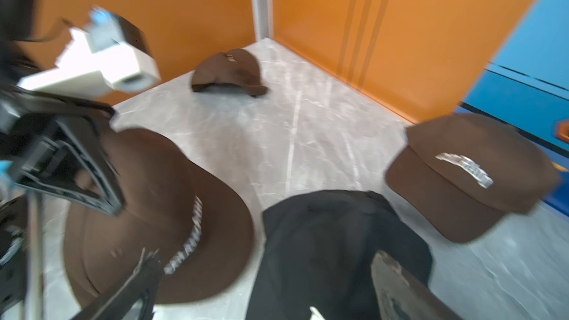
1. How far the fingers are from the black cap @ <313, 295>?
Roughly 15.4 centimeters.
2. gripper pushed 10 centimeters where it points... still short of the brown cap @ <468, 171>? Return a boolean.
True
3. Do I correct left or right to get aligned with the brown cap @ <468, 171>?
Right.
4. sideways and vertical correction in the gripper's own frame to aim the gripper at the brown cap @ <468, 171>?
Right 31.1 centimeters, down 9.9 centimeters.
